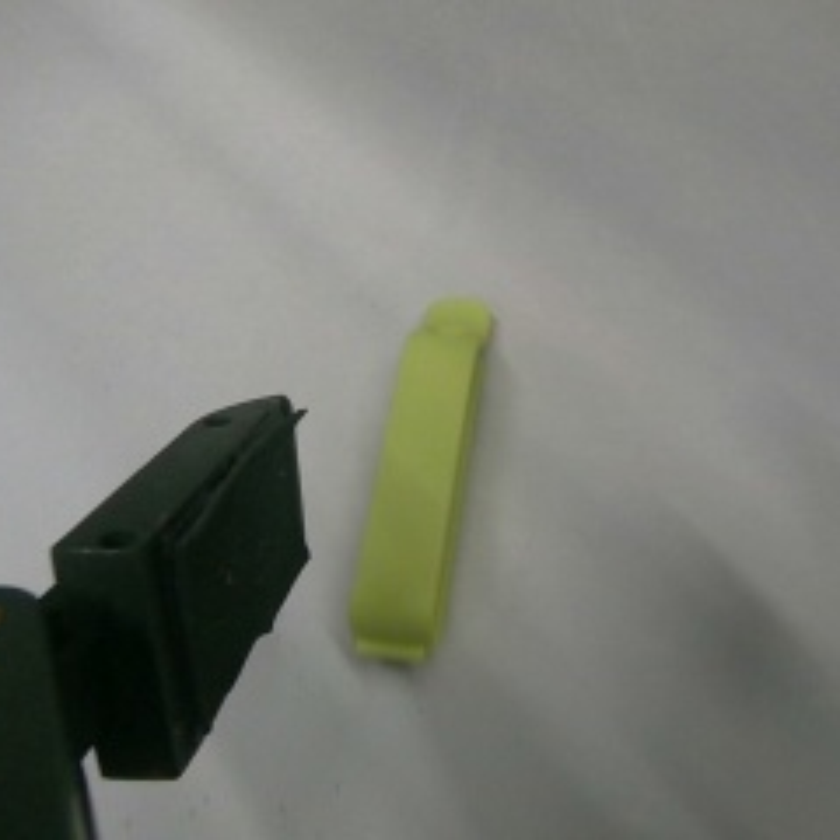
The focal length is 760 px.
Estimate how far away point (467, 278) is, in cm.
15.7
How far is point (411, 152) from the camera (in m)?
0.175
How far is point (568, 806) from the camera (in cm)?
11.0
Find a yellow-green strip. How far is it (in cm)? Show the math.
Position in the image: (421, 477)
Endpoints: (377, 472), (464, 486)
Span in pixels = √((464 − 377)² + (486 − 472)²) = 88 px
Actual span ≈ 1.4 cm
Depth = focal length × actual span / span in pixels = 760 × 1.4 / 88 = 12.1 cm
